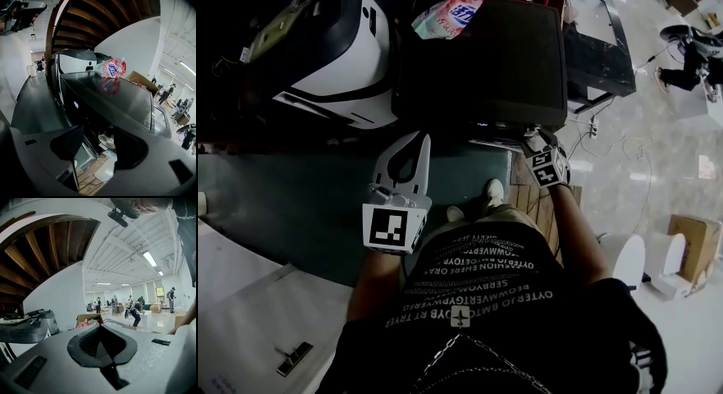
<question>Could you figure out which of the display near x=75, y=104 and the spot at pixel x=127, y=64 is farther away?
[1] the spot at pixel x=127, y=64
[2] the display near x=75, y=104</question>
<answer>[1] the spot at pixel x=127, y=64</answer>
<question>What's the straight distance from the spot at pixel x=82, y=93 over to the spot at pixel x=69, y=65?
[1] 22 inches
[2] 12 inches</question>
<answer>[1] 22 inches</answer>
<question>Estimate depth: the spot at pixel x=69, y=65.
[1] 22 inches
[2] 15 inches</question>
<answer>[1] 22 inches</answer>
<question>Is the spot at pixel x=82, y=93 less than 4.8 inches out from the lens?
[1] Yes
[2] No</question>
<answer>[2] No</answer>
